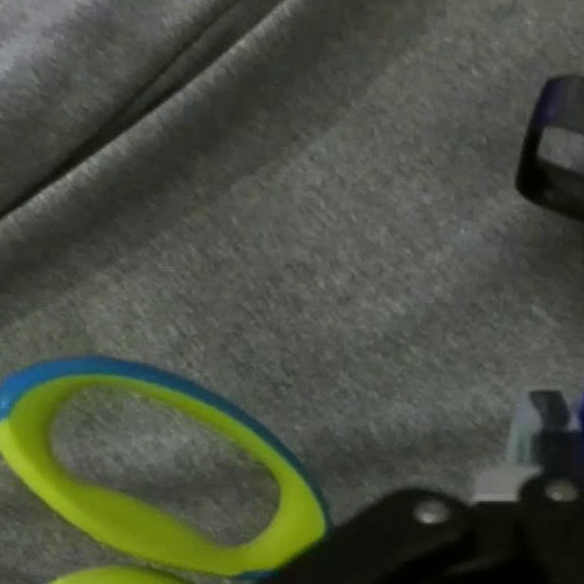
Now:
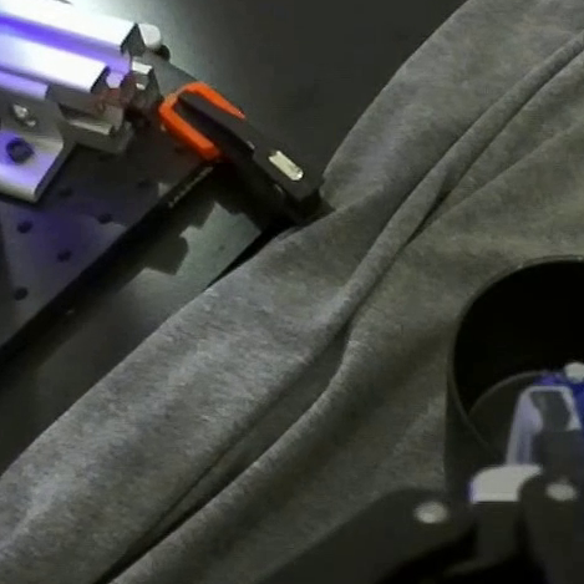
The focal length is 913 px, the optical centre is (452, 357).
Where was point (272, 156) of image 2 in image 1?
out of view
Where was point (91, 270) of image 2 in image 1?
out of view
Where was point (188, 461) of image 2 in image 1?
[165, 32]
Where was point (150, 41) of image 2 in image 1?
out of view
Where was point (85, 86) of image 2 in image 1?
out of view
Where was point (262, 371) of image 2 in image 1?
out of view
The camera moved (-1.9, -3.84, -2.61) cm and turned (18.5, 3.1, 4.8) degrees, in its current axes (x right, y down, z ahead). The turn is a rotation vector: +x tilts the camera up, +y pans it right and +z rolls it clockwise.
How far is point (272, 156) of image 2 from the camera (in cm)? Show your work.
Match in image 1: out of view, so can't triangulate
Depth ≈ 40.3 cm
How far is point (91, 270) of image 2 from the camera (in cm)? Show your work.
Match in image 1: out of view, so can't triangulate
Depth ≈ 41.4 cm
